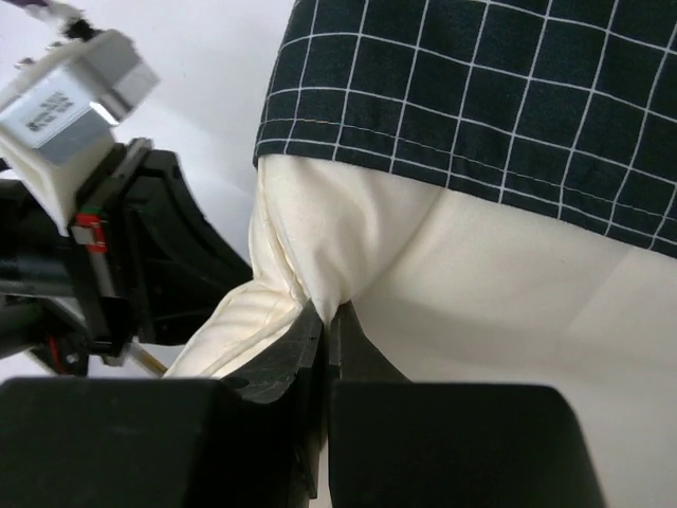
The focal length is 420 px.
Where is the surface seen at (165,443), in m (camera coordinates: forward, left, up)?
(0.030, 0.013, -0.014)

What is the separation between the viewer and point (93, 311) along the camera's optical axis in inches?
7.90

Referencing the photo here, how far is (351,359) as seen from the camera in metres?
0.087

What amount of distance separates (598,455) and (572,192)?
167 millimetres

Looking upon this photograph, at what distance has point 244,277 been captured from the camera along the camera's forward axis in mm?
238

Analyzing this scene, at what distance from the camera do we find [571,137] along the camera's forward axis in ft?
0.560

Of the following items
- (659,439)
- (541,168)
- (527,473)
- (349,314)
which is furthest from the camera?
(659,439)

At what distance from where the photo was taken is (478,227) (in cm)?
17.8

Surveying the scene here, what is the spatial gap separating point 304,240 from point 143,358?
0.392 metres

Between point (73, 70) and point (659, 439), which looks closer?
point (73, 70)

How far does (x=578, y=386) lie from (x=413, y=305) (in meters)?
0.115

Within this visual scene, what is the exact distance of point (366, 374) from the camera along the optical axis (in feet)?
0.259

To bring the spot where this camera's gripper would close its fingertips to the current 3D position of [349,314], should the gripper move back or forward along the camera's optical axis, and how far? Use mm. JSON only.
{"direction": "back", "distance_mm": 28}

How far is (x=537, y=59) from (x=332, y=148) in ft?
0.297

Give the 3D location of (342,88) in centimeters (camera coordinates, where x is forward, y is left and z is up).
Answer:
(15.4, 0.2, 6.1)

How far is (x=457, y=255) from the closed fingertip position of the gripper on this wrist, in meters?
0.065

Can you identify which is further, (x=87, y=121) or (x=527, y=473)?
(x=87, y=121)

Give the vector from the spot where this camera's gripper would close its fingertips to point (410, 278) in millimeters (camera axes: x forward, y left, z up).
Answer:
(37, -34, 7)

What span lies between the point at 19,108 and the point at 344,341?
5.46 inches

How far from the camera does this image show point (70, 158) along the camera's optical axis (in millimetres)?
166

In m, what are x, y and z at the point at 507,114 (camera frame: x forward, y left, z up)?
(0.167, -0.064, 0.055)

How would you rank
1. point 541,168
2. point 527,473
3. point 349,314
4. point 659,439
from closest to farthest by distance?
1. point 527,473
2. point 349,314
3. point 541,168
4. point 659,439

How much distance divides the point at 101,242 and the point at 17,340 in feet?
1.439

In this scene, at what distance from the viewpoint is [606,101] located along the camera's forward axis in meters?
0.168

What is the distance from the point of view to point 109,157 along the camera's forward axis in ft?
0.632

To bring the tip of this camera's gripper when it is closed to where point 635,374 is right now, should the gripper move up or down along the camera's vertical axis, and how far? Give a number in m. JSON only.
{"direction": "down", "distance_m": 0.049}

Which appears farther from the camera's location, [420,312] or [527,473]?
[420,312]
